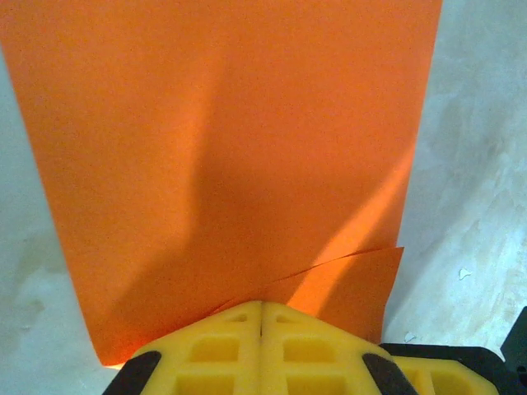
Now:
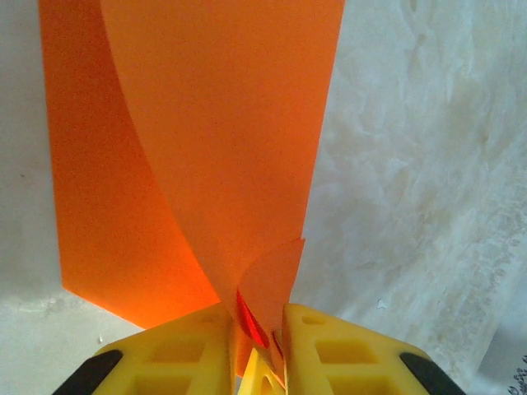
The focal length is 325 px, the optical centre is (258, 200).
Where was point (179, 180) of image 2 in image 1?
[95, 311]
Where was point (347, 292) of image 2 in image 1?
[416, 286]
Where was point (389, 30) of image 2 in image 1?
out of view
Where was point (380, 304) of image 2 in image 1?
[463, 273]
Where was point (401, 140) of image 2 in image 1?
[437, 66]
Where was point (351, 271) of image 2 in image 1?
[413, 262]
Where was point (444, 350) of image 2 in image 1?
out of view
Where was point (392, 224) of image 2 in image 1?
[453, 180]
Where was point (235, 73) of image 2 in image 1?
[105, 110]
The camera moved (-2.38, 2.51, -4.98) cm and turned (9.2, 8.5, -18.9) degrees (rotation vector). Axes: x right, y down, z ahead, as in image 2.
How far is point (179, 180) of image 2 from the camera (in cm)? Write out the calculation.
Same point in image 1: (95, 311)
Lens distortion: small
Corrected for the turn = (95, 311) rotated by (-9.2, -8.5, 18.9) degrees = (-25, 308)
Shift in x = -25 − 179 = -204 px
Pixels from centre = -25 − 258 = -283 px
Depth = (focal length × move right − pixels from centre × move ahead) / shift = (325 × (-2.38) − (-283) × (-4.98)) / (-204) = (-773.5 − 1409.34) / (-204) = -2182.84 / (-204) = 10.7 cm
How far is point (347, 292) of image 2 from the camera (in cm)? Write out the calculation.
Same point in image 1: (416, 286)
Lens distortion: small
Corrected for the turn = (416, 286) rotated by (-9.2, -8.5, 18.9) degrees = (325, 378)
Shift in y = 378 − 292 = 86 px
Pixels from centre = 378 − 200 = 178 px
Depth = (focal length × move down − pixels from centre × move ahead) / shift = (325 × 2.51 − 178 × (-4.98)) / 86 = (815.75 − (-886.44)) / 86 = 1702.19 / 86 = 19.8 cm
